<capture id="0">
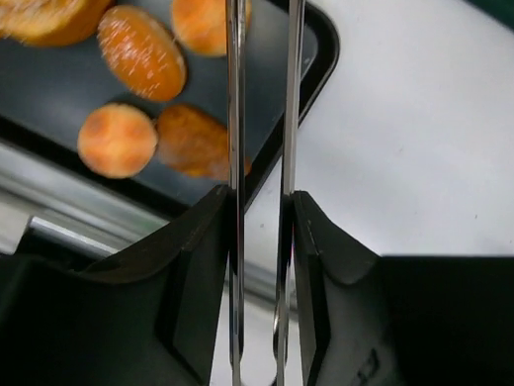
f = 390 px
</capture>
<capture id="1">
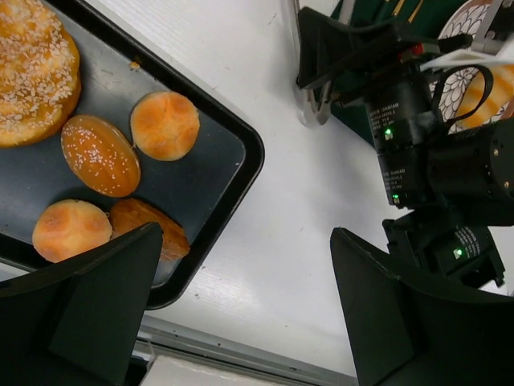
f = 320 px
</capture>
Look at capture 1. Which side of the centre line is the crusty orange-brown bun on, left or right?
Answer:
left
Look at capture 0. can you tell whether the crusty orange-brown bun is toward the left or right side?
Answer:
left
